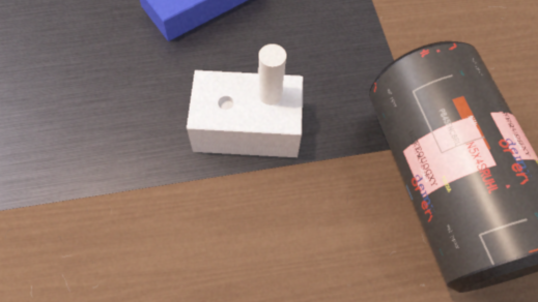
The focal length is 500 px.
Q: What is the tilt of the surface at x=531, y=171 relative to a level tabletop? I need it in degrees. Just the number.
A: 23
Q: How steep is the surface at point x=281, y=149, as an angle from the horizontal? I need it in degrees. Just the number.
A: 90
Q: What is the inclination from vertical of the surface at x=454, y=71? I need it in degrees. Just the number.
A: 89
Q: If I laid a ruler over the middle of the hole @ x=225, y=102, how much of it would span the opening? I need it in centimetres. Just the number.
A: 1
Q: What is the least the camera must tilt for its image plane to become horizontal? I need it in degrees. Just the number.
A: 25
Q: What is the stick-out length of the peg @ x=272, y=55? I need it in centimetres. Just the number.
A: 4
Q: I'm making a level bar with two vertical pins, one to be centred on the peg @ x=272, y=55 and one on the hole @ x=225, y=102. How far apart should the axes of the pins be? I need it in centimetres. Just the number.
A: 3
